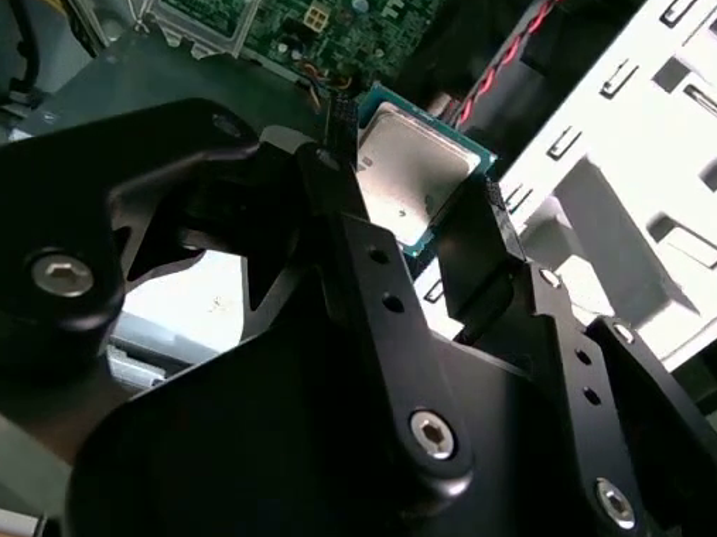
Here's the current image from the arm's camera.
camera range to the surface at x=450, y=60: 20.6cm
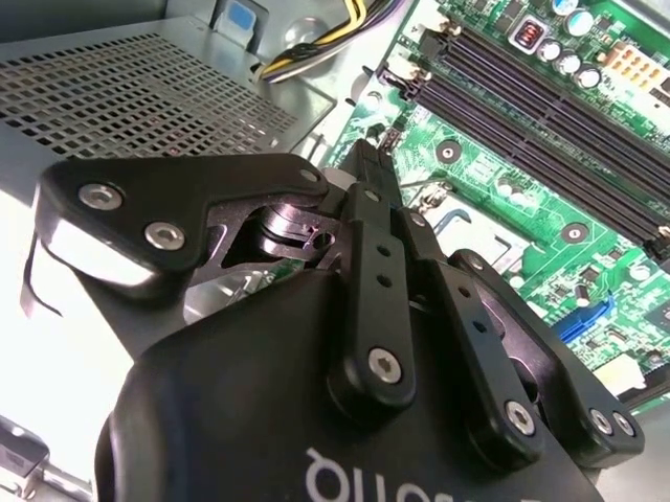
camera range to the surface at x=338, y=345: 7.3cm
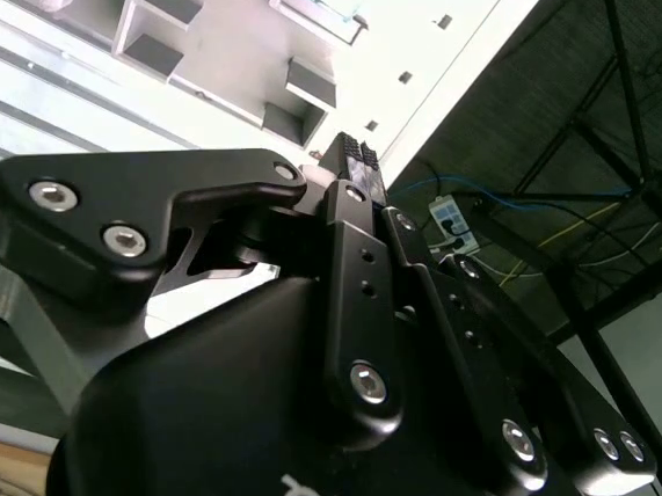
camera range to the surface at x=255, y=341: 7.5cm
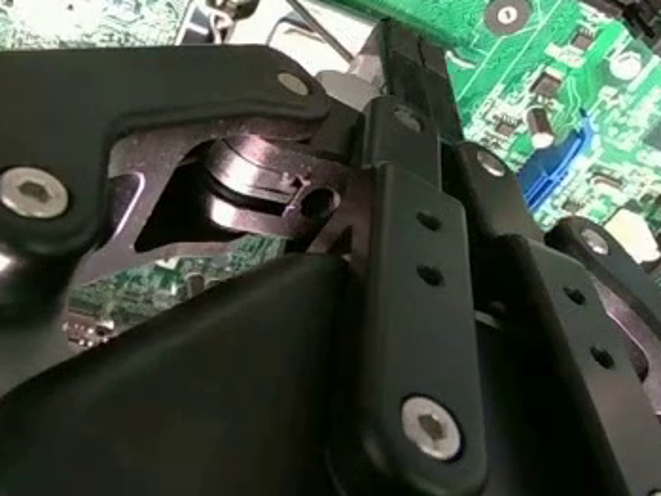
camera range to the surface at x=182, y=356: 7.5cm
